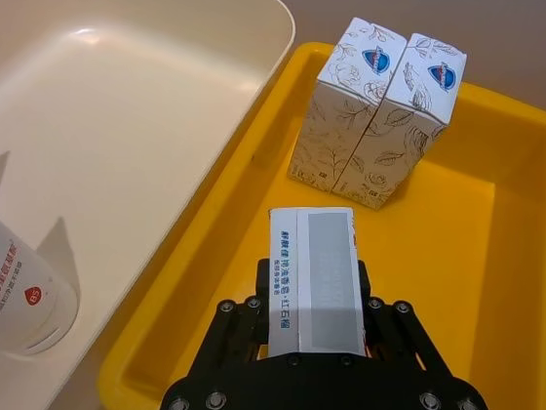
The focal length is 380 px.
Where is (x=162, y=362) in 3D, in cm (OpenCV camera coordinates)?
(-5.3, 7.6, 18.7)

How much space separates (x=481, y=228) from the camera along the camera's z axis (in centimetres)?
26.6

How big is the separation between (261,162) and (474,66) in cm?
16.0

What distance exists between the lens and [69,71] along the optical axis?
0.341 meters

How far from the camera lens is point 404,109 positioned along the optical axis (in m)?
0.188

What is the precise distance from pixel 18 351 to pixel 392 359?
8.00 inches

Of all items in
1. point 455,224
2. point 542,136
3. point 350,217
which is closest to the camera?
point 350,217

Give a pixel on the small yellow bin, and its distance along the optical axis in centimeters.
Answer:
(521, 255), 20.9 centimeters

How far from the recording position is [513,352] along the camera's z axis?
0.183m

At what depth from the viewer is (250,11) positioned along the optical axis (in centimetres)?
28.9

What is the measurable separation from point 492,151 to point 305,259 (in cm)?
18.8

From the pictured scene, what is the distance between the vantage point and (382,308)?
14.5cm

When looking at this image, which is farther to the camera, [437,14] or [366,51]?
[437,14]

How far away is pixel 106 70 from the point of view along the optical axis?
0.343 metres

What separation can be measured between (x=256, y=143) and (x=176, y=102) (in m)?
0.140

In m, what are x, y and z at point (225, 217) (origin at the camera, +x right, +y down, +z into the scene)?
(-0.025, 0.006, 0.206)

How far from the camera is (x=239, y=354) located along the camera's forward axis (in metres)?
0.131

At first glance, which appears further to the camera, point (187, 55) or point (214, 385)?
point (187, 55)

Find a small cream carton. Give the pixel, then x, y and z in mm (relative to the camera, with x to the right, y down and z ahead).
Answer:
[314, 276], at (16, 27, 145)
